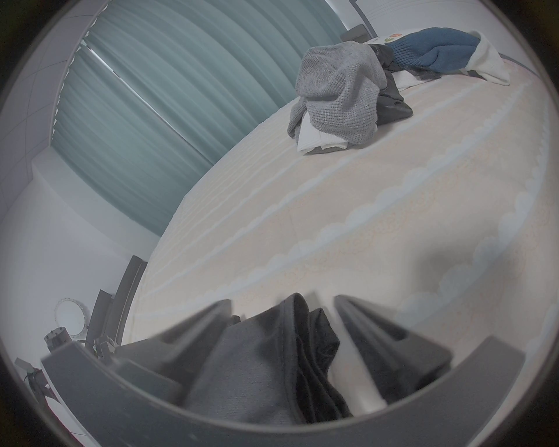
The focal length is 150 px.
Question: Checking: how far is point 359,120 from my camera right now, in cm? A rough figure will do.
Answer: Roughly 12 cm

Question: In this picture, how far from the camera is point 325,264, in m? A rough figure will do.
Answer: Roughly 0.11 m

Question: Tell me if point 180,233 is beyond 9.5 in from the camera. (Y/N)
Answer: Y

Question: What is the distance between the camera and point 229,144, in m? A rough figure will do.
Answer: Roughly 1.23 m

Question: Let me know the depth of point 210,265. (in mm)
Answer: Roughly 212 mm

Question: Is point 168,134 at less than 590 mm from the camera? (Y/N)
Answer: N

